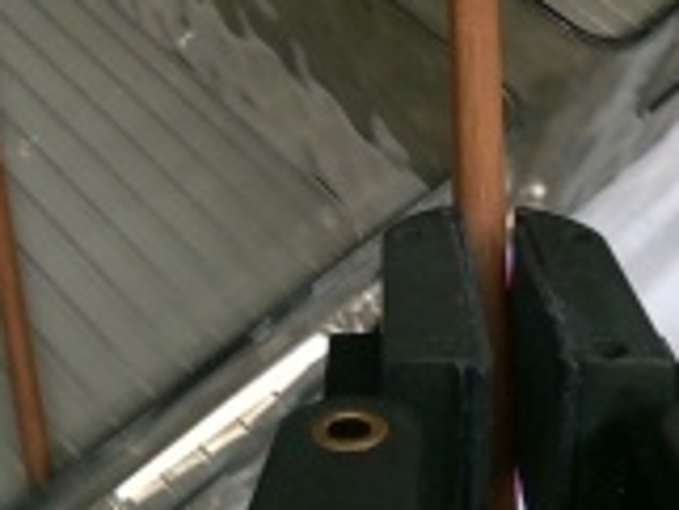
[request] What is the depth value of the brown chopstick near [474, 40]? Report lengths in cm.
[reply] 11.3 cm
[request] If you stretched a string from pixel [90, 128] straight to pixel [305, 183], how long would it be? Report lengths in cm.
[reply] 6.0 cm
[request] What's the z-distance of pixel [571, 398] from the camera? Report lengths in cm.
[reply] 7.7 cm
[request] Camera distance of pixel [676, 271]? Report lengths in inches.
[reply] 9.7 in
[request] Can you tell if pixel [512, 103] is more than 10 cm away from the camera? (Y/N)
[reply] Y
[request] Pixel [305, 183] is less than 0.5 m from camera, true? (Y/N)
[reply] Y
